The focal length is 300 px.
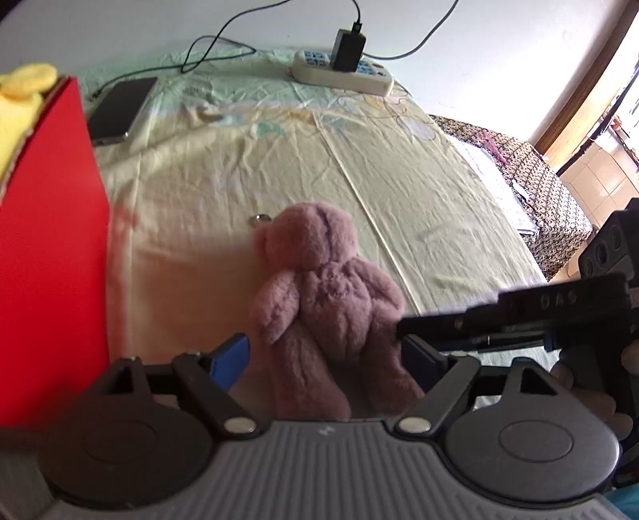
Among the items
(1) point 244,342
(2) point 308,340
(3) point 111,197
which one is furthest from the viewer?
(3) point 111,197

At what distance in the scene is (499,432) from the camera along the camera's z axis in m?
0.05

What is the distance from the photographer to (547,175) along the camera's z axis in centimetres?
84.7

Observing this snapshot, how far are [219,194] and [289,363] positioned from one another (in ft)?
0.53

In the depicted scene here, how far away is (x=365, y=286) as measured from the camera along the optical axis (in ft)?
0.56

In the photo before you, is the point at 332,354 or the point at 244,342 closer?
the point at 244,342

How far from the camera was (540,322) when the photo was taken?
11.1 centimetres

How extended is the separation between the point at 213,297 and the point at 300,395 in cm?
9.1

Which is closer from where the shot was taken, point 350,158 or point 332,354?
point 332,354

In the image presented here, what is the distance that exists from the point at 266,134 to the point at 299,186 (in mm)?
89

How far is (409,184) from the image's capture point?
31.6 cm

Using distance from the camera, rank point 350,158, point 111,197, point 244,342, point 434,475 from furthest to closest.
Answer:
point 350,158
point 111,197
point 244,342
point 434,475

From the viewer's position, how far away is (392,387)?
0.16m

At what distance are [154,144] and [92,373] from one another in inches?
9.28

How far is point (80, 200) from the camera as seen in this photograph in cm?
13.4

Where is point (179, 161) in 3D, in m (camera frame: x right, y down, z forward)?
(-0.145, -0.101, 0.249)

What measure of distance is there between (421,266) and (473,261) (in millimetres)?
70

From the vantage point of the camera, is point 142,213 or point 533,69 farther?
point 533,69

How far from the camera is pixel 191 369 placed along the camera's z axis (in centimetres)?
8.3

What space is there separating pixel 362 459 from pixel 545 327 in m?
0.13

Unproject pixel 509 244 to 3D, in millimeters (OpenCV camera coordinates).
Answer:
(221, -27, 316)

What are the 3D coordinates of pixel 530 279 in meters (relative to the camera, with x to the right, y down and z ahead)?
(0.237, 0.015, 0.293)

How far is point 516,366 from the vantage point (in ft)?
0.26
